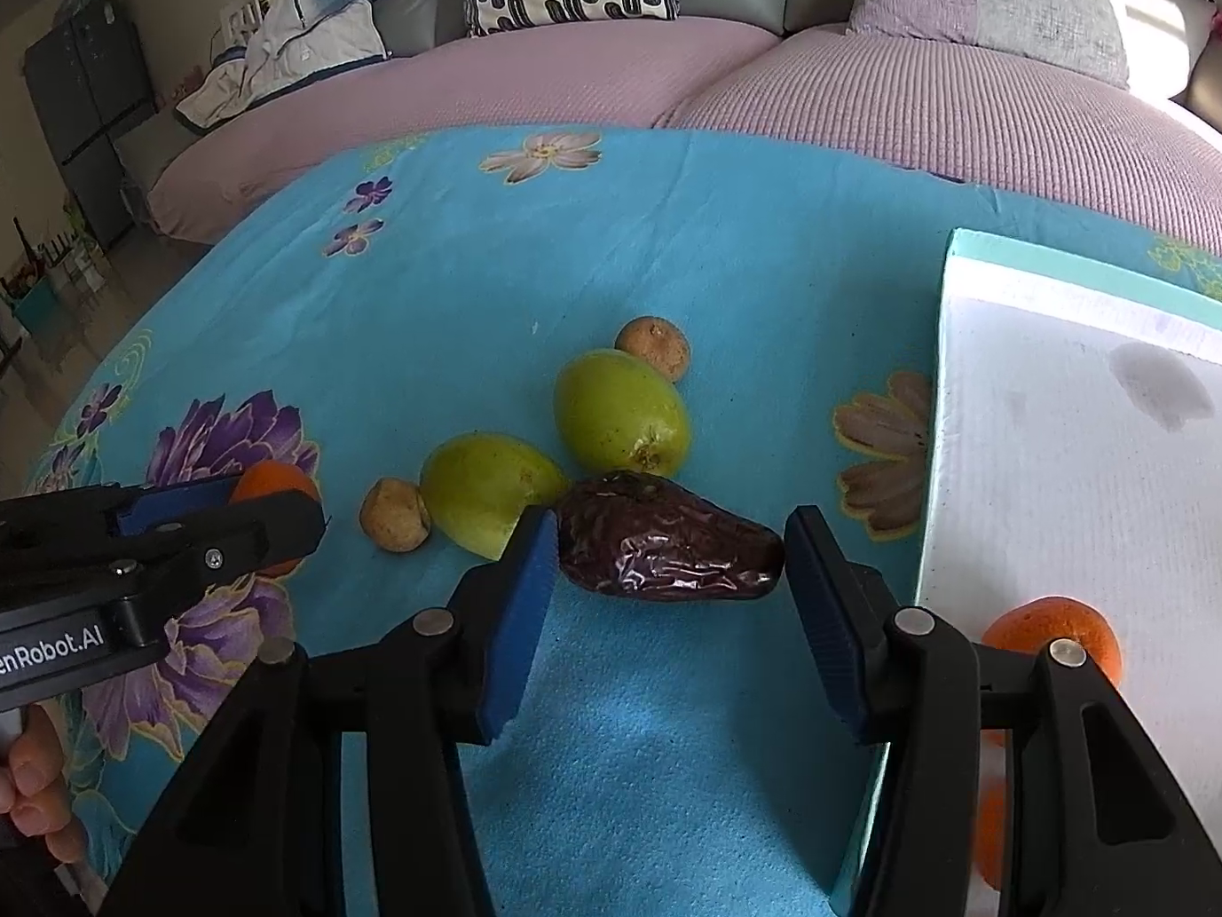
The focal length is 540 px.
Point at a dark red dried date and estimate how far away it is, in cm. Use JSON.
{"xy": [636, 535], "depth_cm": 11.7}
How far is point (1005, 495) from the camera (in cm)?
14.4
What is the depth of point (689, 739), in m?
0.11
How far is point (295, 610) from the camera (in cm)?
14.0
